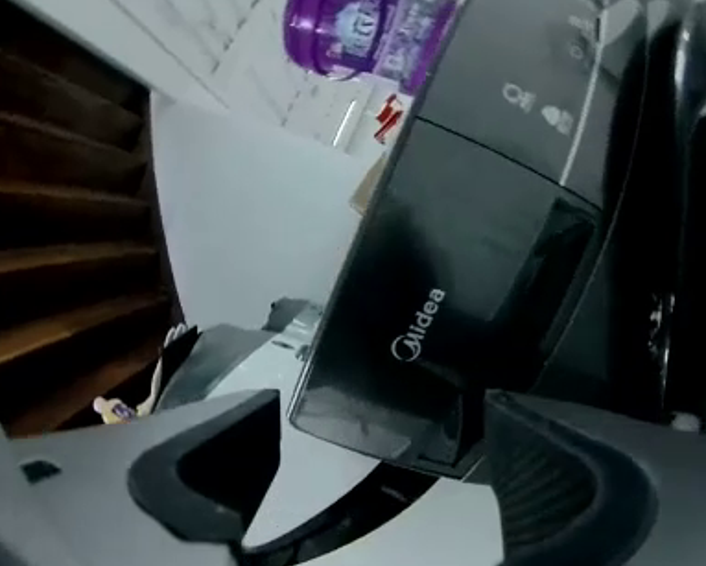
[request] What's farther from the viewpoint: the surface at 517,82 or the surface at 338,471?
[reply] The surface at 338,471
[request] What's the distance from my viewpoint to the surface at 240,23 in centimeters?
[reply] 182.0 cm
[request] the depth at the surface at 364,461 in centimeters?
[reply] 36.8 cm
[request] Straight-line distance, the surface at 163,100 to the surface at 566,106 in centimeters?
[reply] 215.4 cm
[request] Which has the larger depth value, the surface at 354,142 or the surface at 566,106?
[reply] The surface at 354,142
